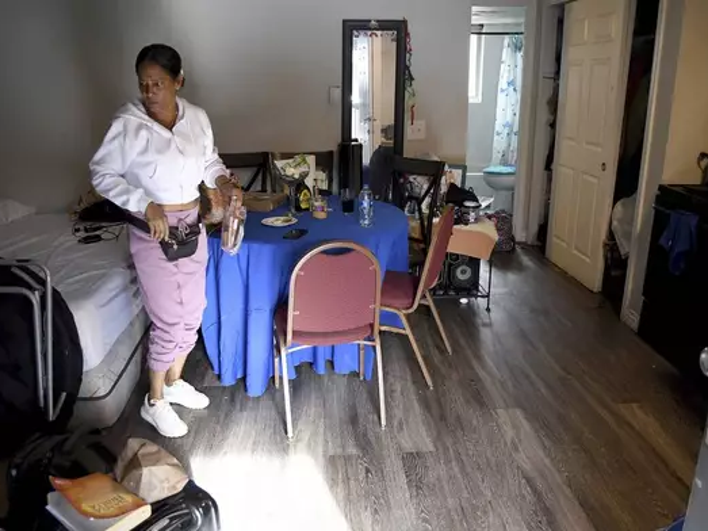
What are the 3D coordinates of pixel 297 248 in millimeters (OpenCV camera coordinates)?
(-242, -72, 2646)

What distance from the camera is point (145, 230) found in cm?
225

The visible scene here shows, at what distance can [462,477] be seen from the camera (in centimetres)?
229

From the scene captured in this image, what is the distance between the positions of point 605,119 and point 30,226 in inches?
139

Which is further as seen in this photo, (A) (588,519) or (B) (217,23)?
(B) (217,23)

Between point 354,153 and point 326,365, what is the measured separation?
1.99 m

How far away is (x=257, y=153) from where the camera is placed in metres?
4.49

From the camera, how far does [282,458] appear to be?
2.38 m

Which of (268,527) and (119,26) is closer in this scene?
(268,527)

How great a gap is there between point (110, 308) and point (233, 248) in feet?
1.79

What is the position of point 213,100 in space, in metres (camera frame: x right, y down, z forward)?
(-1.02, -1.19, 4.48)

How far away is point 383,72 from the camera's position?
15.2 ft

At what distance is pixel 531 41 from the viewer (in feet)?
16.1

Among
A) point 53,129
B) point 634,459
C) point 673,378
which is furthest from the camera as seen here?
point 53,129

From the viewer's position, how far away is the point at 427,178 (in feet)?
12.6

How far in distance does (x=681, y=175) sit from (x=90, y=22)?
3.65 metres

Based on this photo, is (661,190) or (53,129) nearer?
(661,190)

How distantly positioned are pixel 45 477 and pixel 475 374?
1.98 m

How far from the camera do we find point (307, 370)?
3.08 m

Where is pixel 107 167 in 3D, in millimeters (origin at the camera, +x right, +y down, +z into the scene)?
(-863, -344, 2150)

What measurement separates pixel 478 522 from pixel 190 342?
50.6 inches

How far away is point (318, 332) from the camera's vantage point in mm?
2521

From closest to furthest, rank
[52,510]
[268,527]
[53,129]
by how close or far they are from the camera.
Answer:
[52,510] → [268,527] → [53,129]
